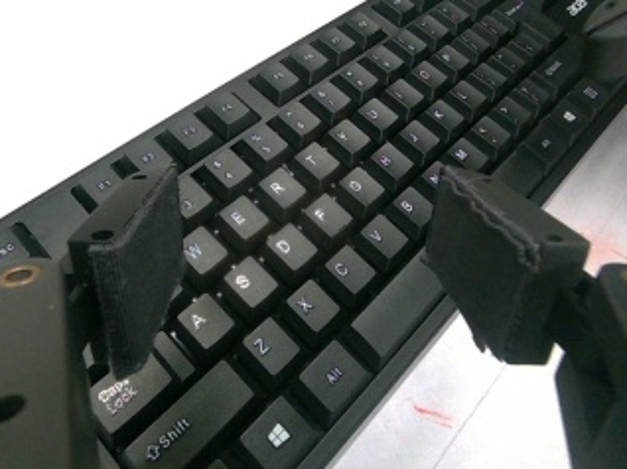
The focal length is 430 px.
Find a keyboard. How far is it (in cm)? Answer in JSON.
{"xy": [424, 85], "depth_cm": 19.0}
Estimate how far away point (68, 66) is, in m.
0.200
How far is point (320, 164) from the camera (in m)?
0.162
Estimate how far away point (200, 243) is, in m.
0.142
